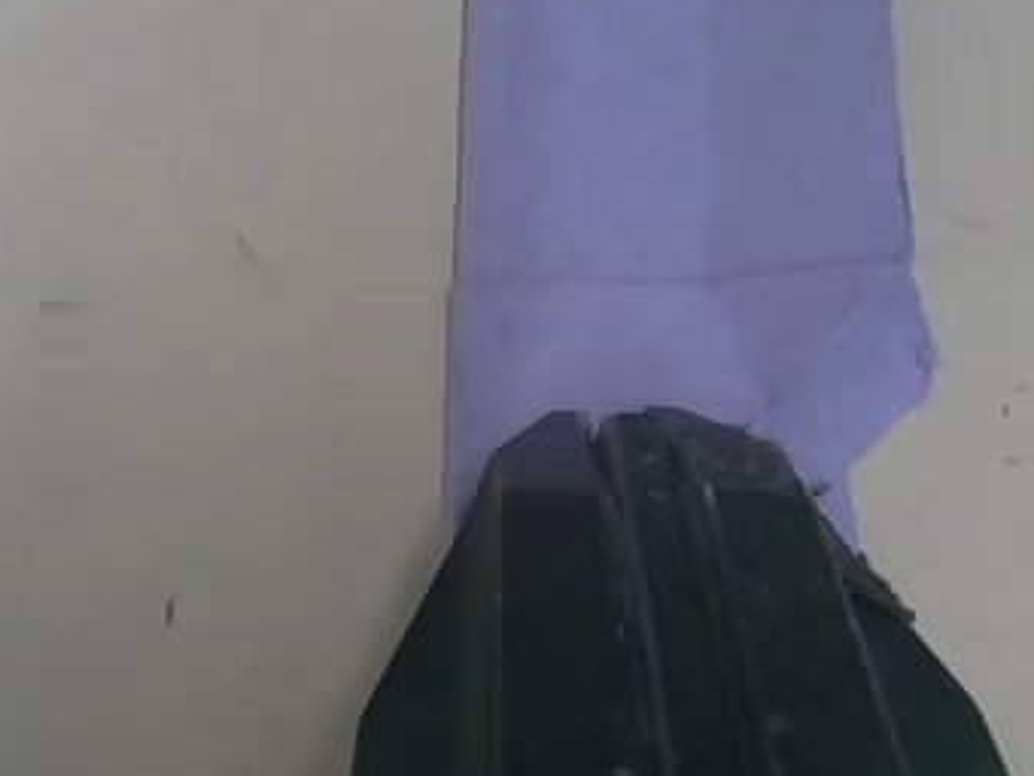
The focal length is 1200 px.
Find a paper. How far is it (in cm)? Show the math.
Position in the image: (685, 214)
Endpoints: (468, 72), (893, 90)
Span in pixels = √((893 - 468)² + (90 - 72)²) = 425 px
Actual span ≈ 4.1 cm
Depth = focal length · actual span / span in pixels = 1200 · 4.1 / 425 = 11.6 cm
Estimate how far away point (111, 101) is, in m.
0.116
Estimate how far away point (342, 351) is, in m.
0.107
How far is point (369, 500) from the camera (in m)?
0.103
